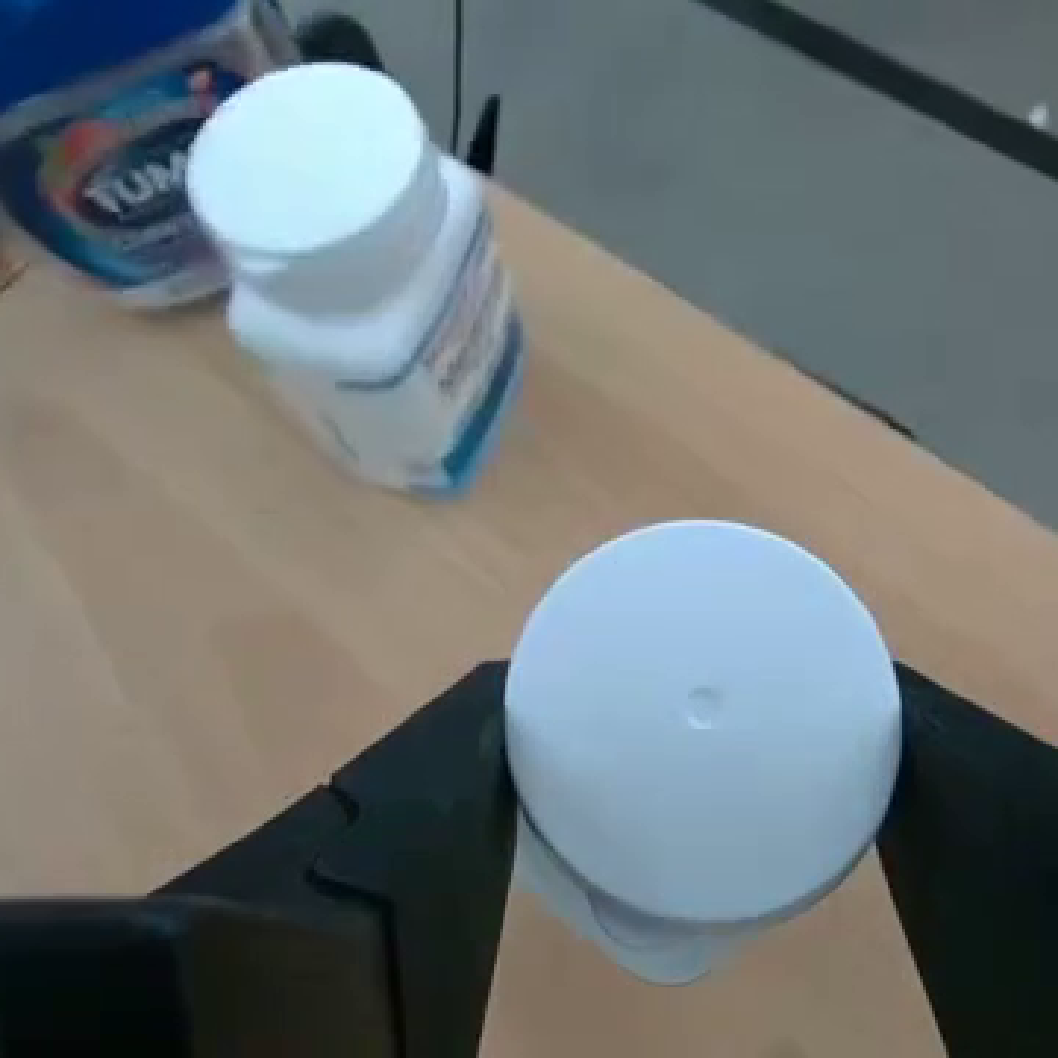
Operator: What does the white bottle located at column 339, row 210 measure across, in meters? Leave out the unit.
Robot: 0.051
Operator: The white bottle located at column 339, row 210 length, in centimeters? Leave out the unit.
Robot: 8.8
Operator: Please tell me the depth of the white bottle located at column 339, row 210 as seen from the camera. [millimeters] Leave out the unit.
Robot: 154
